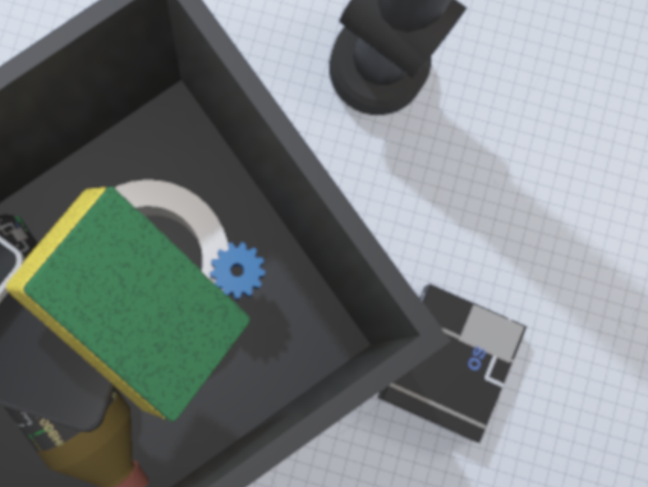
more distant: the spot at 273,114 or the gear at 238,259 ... The gear at 238,259.
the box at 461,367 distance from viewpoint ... 79 centimeters.
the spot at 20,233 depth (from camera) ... 75 centimeters.
